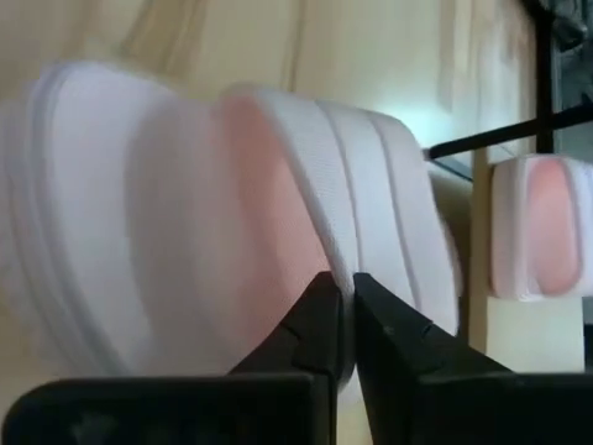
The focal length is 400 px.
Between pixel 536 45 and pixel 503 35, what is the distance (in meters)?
0.094

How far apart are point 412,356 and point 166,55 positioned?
6.62 inches

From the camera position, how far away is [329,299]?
85 millimetres

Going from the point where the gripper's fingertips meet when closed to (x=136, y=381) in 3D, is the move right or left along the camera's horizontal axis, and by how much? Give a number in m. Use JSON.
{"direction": "left", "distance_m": 0.029}

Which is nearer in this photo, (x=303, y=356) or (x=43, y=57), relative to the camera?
(x=303, y=356)

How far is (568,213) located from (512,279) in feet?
0.206

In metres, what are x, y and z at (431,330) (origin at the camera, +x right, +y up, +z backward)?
(0.024, -0.019, -0.071)

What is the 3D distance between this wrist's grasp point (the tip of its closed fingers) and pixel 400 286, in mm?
19

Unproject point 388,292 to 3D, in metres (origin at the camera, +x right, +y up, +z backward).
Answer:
(0.021, -0.016, -0.090)

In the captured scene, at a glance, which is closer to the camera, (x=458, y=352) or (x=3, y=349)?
(x=458, y=352)

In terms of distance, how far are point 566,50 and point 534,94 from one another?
0.100m

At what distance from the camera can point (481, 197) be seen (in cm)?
25.5

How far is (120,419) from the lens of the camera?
0.036 meters

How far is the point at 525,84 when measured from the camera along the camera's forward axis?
0.444 metres

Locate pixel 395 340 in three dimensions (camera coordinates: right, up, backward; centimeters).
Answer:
(1.7, -2.0, -6.8)

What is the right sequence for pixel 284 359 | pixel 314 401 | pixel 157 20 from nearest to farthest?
pixel 314 401
pixel 284 359
pixel 157 20

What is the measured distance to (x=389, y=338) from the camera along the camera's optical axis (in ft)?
0.229

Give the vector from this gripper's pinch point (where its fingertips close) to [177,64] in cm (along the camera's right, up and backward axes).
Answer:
(-6.9, 8.8, -7.4)

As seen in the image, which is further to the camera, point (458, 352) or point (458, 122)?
point (458, 122)

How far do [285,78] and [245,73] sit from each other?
27 millimetres

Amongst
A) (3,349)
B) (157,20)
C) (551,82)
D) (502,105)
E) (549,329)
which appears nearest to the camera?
(3,349)

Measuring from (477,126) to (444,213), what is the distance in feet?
0.358

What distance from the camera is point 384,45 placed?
28.1 centimetres

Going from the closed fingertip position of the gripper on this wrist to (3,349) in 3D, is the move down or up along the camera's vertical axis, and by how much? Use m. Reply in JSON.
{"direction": "down", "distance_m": 0.024}

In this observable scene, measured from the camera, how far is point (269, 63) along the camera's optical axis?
8.48 inches

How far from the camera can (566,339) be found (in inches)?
13.46

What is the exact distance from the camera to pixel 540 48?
471mm
